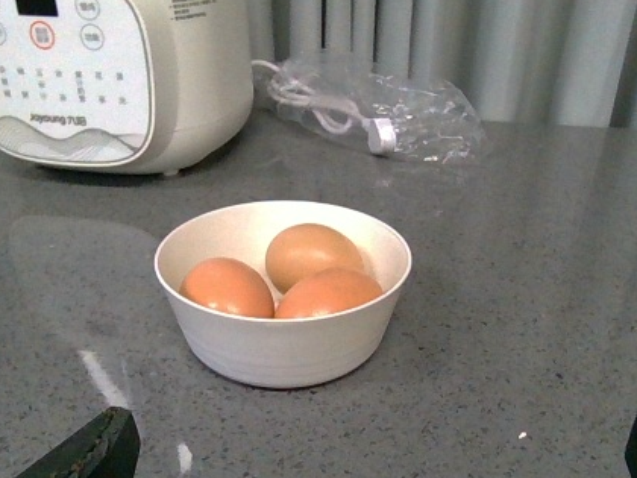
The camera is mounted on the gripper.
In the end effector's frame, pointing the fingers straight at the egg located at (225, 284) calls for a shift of 5.2 centimeters to the left and 6.3 centimeters down.
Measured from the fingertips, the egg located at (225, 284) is 18.0 centimeters away.
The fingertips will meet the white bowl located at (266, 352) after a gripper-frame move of 3.2 centimeters to the left, 7.7 centimeters down and 12.8 centimeters forward.
